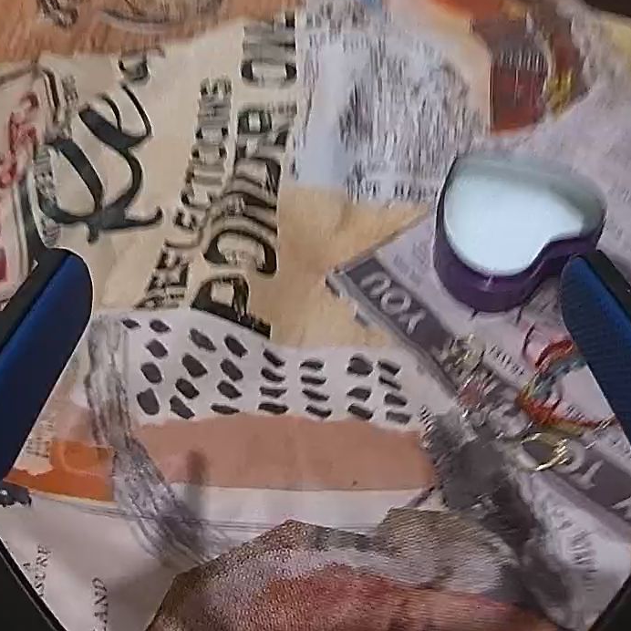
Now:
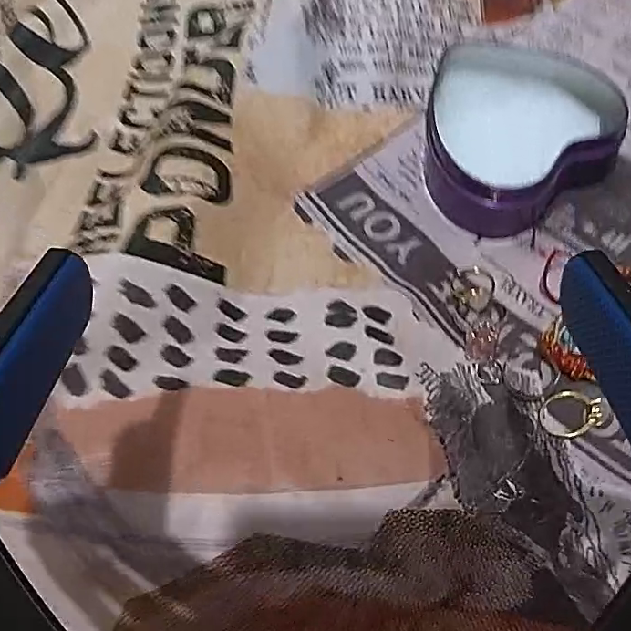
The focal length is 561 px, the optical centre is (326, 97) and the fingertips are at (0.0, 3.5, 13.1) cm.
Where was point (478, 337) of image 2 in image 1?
[468, 389]
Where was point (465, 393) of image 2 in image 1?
[455, 431]
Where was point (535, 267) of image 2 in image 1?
[518, 339]
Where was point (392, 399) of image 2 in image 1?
[397, 431]
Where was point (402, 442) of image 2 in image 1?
[404, 461]
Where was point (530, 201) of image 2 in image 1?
[518, 284]
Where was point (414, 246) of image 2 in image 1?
[421, 318]
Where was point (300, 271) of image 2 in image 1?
[328, 332]
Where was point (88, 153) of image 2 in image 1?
[155, 227]
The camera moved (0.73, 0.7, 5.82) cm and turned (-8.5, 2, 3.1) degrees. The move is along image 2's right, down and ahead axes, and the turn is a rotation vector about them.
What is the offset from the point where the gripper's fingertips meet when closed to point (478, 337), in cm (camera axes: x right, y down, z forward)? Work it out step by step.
Same point in image 1: (468, 389)
Lens distortion: too large to triangulate
Depth ≈ 19.3 cm
Right of the camera ≈ 5.8 cm
Down from the camera ≈ 9.1 cm
From the fingertips = (right, down, depth) - fingertips = (5.8, 9.1, 19.3) - (0.0, 3.5, 13.1) = (5.8, 5.6, 6.2) cm
Between the fingers? no
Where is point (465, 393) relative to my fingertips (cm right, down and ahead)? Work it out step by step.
Same point in image 1: (455, 431)
Lens distortion: too large to triangulate
Depth ≈ 17.1 cm
Right of the camera ≈ 4.8 cm
Down from the camera ≈ 10.3 cm
From the fingertips = (right, down, depth) - fingertips = (4.8, 10.3, 17.1) - (0.0, 3.5, 13.1) = (4.8, 6.8, 4.0) cm
Between the fingers? no
